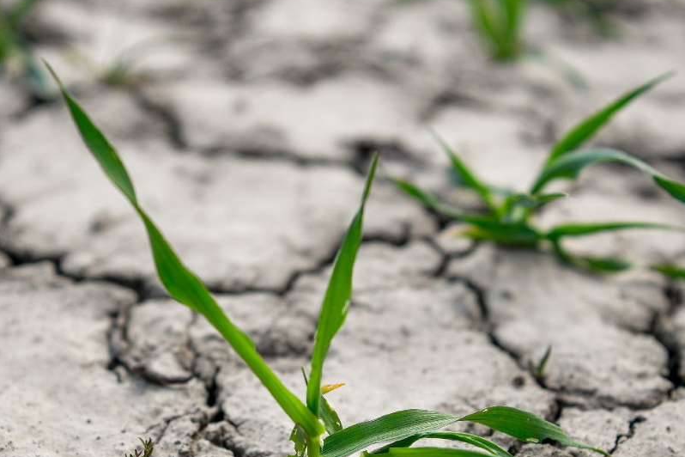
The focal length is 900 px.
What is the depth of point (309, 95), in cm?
47.1
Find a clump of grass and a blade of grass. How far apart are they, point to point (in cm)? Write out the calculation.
Clump of grass: pixel (566, 165), depth ≈ 34.0 cm
Blade of grass: pixel (184, 276), depth ≈ 24.6 cm
Difference in the image plane ≈ 13.8 cm
Depth difference = 34.0 − 24.6 = 9.4 cm
Distance = √(difference in the image plane² + depth difference²) = √(13.8² + 9.4²) = 16.7 cm
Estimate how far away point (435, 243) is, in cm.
37.6
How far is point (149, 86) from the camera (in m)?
0.478
